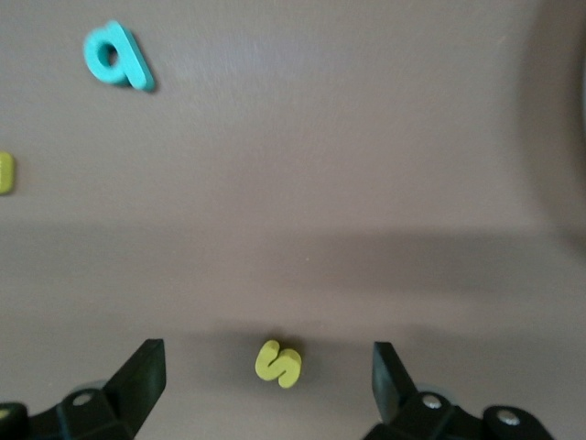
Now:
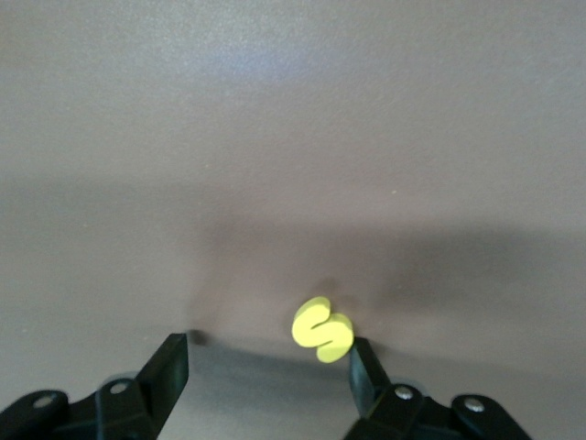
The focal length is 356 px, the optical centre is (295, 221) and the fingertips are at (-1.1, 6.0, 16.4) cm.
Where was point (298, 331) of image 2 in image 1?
[259, 368]
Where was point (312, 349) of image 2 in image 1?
[274, 381]
